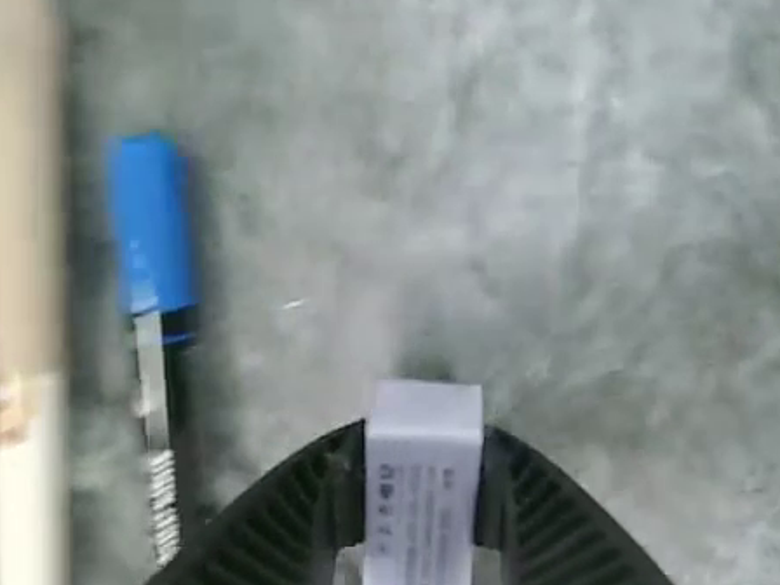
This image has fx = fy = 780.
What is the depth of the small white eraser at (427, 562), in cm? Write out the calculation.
Actual span ≈ 1.6 cm
Endpoints: (364, 560), (470, 564)
Span in pixels = √((470 − 364)² + (564 − 560)²) = 106 px
Distance from the camera = focal length × actual span ÷ span in pixels = 780 × 1.6 ÷ 106 = 11.8 cm
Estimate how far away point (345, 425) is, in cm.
13.0
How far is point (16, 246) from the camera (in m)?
0.118
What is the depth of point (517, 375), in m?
0.131
